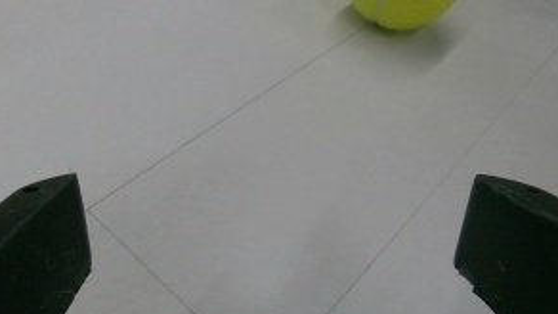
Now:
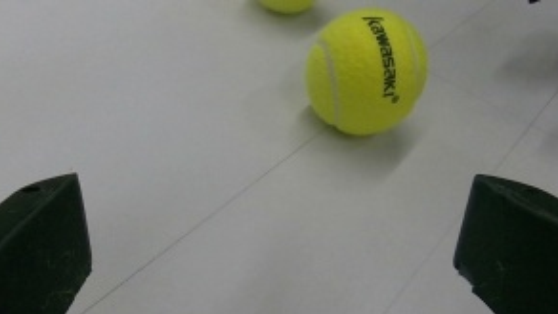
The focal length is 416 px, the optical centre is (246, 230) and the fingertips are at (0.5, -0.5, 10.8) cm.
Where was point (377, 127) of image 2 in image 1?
[421, 21]
